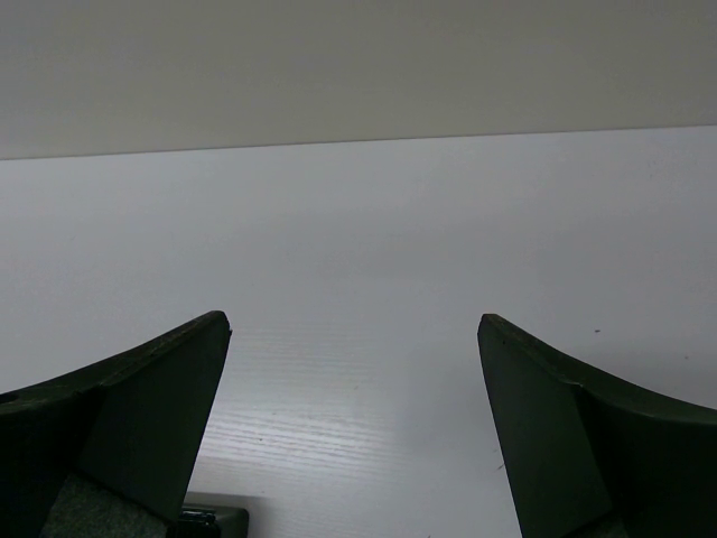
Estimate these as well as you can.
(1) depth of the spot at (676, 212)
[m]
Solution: 0.367 m
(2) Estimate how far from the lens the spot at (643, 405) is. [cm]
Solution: 7.2 cm
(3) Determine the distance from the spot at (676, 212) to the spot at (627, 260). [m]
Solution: 0.060 m
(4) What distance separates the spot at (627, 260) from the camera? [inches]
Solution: 14.3 in
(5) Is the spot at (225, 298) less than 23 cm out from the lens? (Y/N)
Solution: N
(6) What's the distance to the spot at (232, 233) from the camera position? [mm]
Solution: 435 mm
